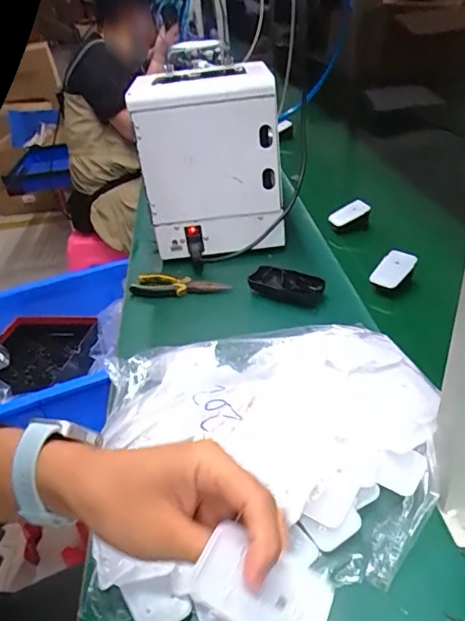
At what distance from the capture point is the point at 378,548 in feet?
1.280

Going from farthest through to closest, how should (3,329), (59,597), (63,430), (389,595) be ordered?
1. (3,329)
2. (59,597)
3. (389,595)
4. (63,430)

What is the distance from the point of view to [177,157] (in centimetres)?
78.0

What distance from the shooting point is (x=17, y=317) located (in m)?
1.062

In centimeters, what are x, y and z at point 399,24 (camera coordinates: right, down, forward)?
(57.8, -98.8, 172.4)

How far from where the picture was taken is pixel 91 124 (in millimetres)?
1514

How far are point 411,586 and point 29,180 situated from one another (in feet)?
7.407

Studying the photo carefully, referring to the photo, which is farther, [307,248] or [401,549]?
[307,248]

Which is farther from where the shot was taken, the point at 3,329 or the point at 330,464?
the point at 3,329

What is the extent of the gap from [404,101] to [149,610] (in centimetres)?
165.5

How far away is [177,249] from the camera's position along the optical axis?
849 millimetres

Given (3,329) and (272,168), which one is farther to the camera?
(3,329)

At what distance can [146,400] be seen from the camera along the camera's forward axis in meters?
0.542

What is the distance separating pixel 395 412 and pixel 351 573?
0.142 metres

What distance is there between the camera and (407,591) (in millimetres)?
376

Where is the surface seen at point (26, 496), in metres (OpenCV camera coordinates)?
(-0.132, 0.119, 0.319)

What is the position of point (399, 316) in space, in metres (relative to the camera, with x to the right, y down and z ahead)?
(0.243, 0.009, 0.723)

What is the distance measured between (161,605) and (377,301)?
0.513m

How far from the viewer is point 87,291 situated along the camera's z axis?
3.786 ft

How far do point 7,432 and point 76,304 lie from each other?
83.4 centimetres

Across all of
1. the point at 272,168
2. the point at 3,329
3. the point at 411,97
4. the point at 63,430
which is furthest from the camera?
the point at 411,97

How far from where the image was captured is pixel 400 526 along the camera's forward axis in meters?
0.398

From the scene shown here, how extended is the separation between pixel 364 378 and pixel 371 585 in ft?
0.601
